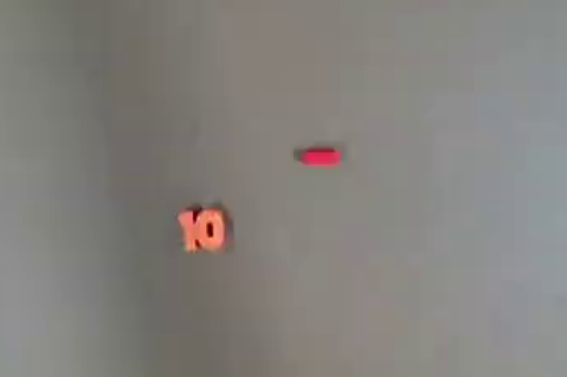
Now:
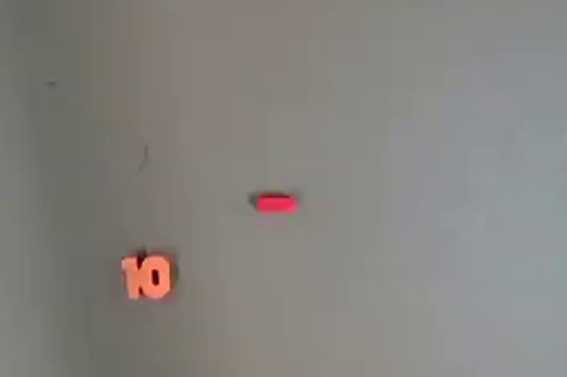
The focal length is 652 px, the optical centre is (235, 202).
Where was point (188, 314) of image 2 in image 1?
[241, 263]
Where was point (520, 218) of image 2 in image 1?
[563, 166]
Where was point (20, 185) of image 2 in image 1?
[84, 145]
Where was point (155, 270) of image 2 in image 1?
[209, 223]
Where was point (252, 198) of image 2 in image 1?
[299, 152]
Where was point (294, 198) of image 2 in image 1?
[340, 151]
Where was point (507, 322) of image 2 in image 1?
[551, 269]
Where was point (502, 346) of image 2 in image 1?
[547, 292]
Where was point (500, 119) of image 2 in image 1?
[541, 69]
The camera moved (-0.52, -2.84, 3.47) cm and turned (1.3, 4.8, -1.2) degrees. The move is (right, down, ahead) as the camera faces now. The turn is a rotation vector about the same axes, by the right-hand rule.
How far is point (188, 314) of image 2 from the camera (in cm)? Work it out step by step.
Same point in image 1: (241, 263)
Lens distortion: small
Corrected for the turn = (241, 263) rotated by (-1.3, -4.8, 1.2) degrees = (185, 278)
Disparity in y = 278 - 314 = -36 px
Pixels from centre = 278 - 202 = 76 px
Depth = (focal length × move down - pixels from centre × move ahead) / disparity = (652 × (-2.84) - 76 × 3.47) / (-36) = (-1851.68 - 263.72) / (-36) = -2115.4 / (-36) = 58.8 cm
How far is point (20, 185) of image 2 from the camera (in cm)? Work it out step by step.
Same point in image 1: (84, 145)
Lens distortion: small
Corrected for the turn = (84, 145) rotated by (-1.3, -4.8, 1.2) degrees = (27, 155)
Disparity in y = 155 - 185 = -30 px
Pixels from centre = 155 - 202 = -47 px
Depth = (focal length × move down - pixels from centre × move ahead) / disparity = (652 × (-2.84) - (-47) × 3.47) / (-30) = (-1851.68 - (-163.09)) / (-30) = -1688.59 / (-30) = 56.3 cm
